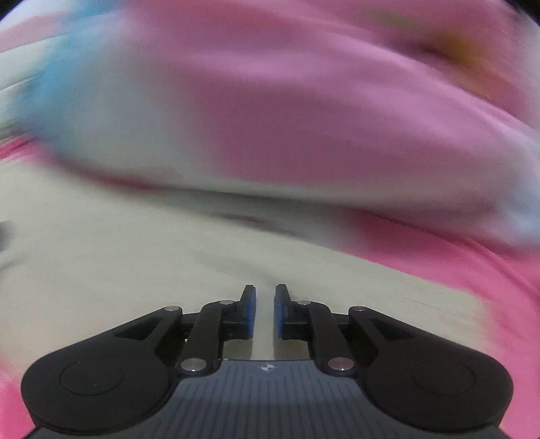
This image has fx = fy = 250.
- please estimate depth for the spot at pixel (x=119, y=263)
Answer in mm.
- Roughly 186 mm.
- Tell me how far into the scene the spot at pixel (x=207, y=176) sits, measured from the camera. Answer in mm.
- That's 207 mm.
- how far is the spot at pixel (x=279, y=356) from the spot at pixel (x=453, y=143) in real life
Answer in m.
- They're about 0.207 m apart.
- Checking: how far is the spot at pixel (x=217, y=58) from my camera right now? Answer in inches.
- Roughly 5.4 in.
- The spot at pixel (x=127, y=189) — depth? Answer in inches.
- Maybe 10.4 in.
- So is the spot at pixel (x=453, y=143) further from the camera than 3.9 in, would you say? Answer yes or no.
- yes
